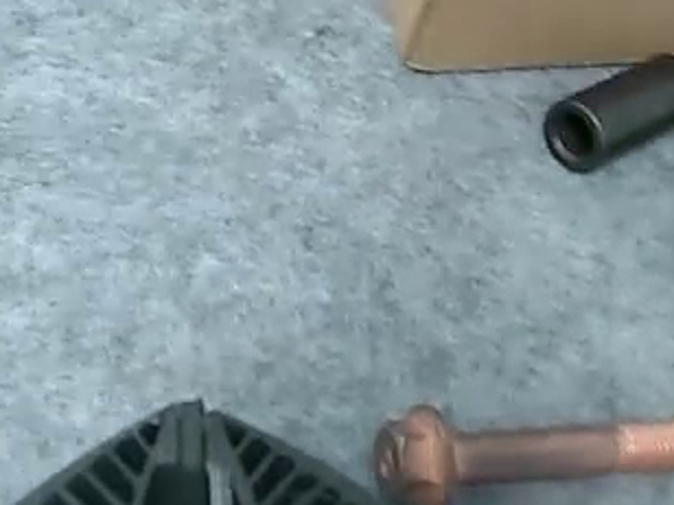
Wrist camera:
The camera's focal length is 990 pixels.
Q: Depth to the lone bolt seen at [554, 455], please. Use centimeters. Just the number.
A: 18.8
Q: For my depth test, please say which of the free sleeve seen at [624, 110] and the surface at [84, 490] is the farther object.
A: free sleeve seen at [624, 110]
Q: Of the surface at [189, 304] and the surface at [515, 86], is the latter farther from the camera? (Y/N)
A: Y
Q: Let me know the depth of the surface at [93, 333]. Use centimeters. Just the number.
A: 19.1
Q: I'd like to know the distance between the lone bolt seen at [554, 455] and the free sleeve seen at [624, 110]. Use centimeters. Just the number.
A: 8.6
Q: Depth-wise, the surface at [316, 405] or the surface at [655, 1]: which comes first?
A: surface at [316, 405]
